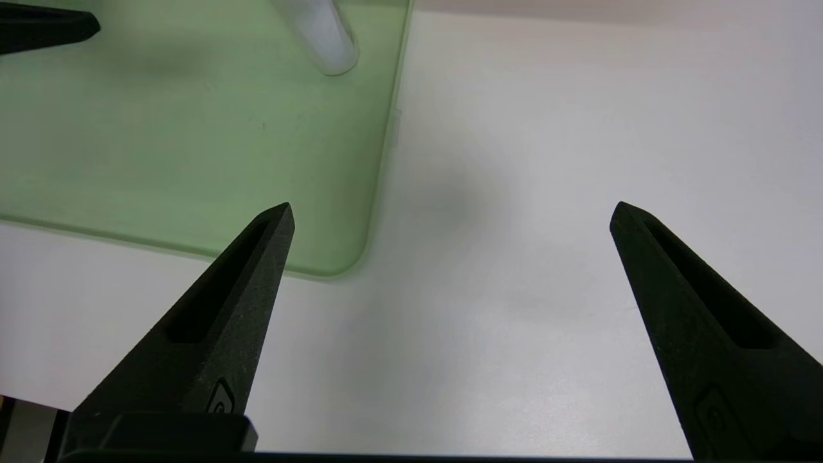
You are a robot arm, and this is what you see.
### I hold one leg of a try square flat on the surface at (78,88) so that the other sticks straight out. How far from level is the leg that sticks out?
90 deg

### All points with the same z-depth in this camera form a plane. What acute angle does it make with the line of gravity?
79 deg

